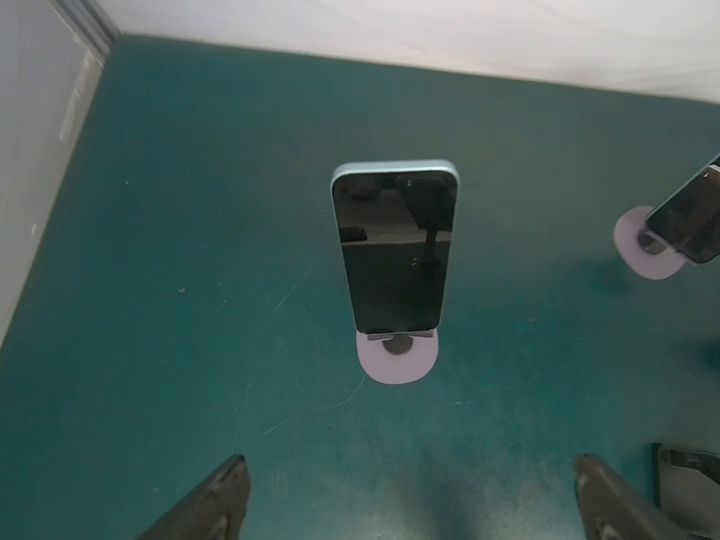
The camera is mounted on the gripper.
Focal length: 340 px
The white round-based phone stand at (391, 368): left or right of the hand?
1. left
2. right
1. left

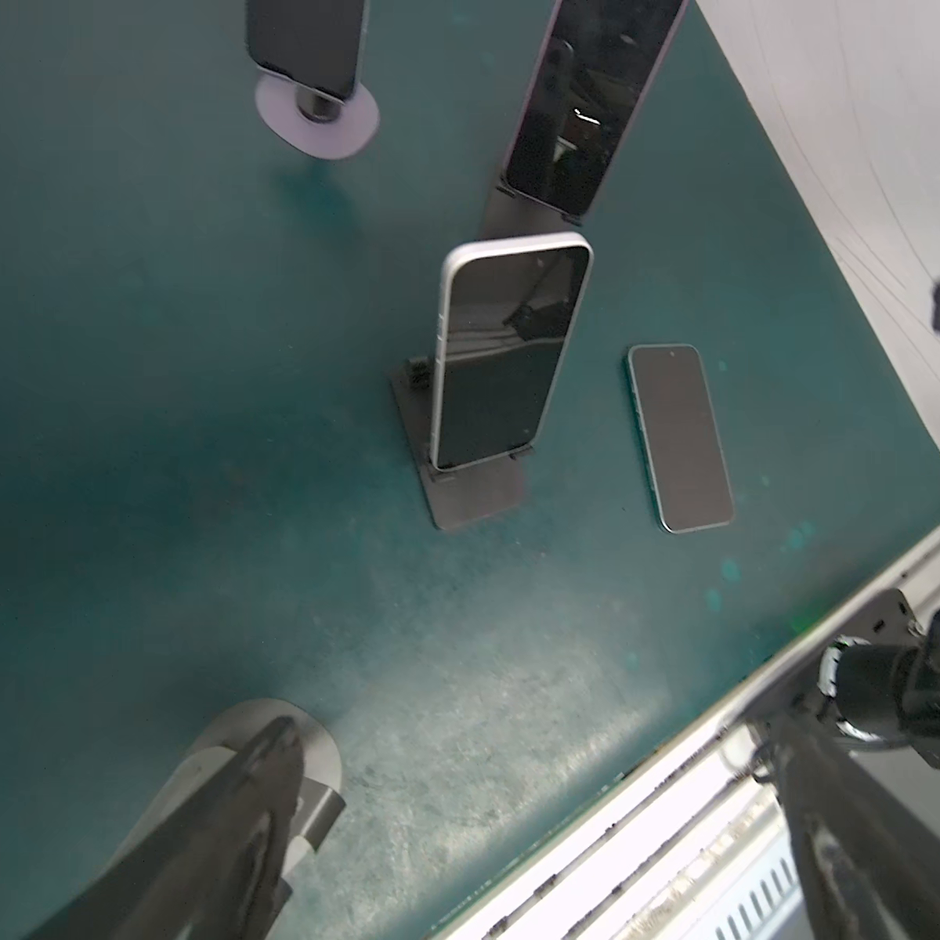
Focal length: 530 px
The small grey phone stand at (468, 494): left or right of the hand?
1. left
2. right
1. left

